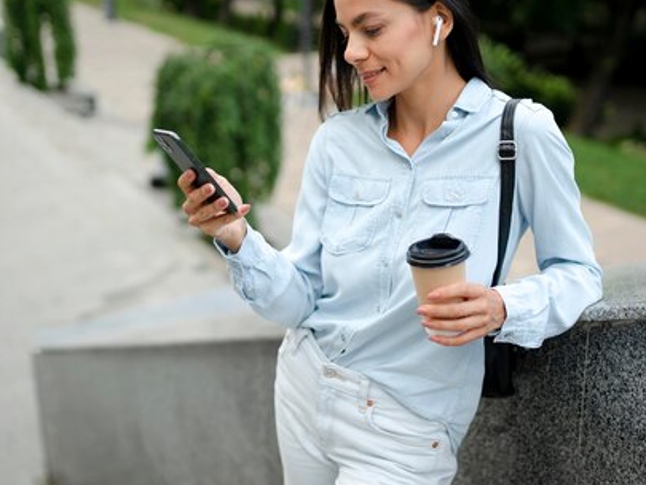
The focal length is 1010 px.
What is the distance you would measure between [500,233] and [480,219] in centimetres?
5

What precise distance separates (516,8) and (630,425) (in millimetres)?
16109

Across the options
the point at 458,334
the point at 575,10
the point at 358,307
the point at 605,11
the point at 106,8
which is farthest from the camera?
the point at 106,8

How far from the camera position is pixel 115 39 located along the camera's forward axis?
22.4 m

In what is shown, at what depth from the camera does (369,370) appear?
183cm

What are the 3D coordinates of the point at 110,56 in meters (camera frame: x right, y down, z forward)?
(-4.26, -3.74, 20.40)

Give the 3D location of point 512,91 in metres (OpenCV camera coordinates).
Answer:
(2.91, -2.31, 15.29)

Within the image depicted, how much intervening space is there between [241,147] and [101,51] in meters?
13.9

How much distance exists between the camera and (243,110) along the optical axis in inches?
311

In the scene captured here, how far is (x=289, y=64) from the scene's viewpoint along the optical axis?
20271mm

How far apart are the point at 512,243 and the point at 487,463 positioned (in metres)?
0.60

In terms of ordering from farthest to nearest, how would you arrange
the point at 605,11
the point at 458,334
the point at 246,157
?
the point at 605,11 → the point at 246,157 → the point at 458,334

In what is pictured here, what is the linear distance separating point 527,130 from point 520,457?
726 mm

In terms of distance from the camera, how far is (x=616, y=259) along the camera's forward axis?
8526 millimetres

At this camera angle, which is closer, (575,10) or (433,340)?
(433,340)

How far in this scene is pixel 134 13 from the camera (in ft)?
87.6

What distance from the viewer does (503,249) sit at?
1.77 metres

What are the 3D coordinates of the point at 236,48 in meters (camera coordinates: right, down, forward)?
(-0.68, -1.54, 8.03)

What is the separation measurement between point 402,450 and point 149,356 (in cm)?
200

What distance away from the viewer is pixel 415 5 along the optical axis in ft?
5.76

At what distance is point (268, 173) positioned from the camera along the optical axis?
815 cm

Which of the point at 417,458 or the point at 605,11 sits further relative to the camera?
the point at 605,11

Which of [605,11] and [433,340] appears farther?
[605,11]
